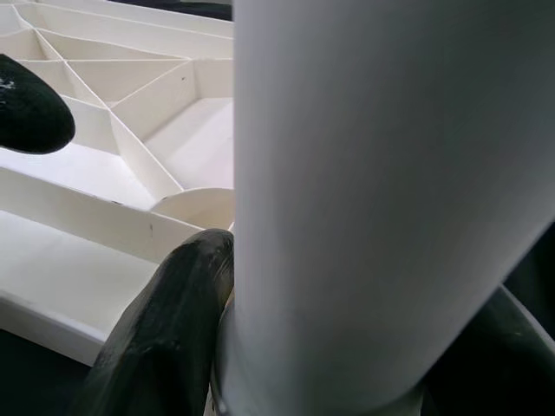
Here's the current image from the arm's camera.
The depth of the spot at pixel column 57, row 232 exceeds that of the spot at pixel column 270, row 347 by 11.1 centimetres.
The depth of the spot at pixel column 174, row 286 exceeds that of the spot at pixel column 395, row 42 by 2.2 centimetres.
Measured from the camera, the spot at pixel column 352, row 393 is 5.7 centimetres away.
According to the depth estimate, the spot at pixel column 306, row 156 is 4.8 centimetres from the camera.
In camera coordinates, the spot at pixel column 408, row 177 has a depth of 4.7 centimetres.
